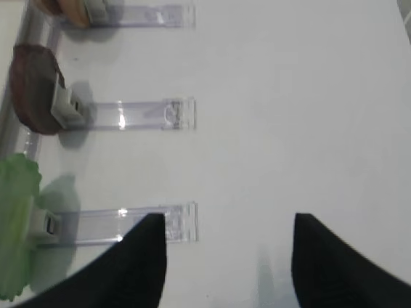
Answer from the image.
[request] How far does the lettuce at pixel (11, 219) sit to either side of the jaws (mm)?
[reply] Left 171 mm.
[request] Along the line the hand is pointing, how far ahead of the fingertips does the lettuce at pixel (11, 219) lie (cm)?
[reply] About 14.3 cm.
